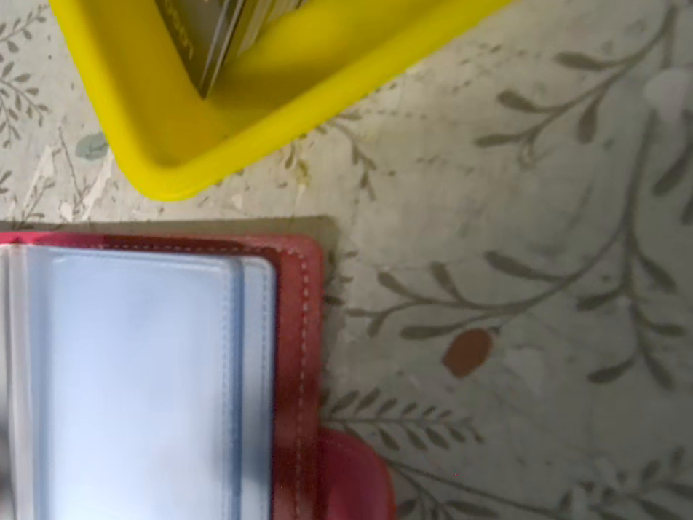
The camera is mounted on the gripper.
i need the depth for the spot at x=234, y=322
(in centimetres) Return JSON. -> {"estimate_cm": 10.6}
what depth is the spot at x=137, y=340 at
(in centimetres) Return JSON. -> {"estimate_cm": 10.9}
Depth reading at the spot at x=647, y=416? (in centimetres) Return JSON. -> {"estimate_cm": 11.1}
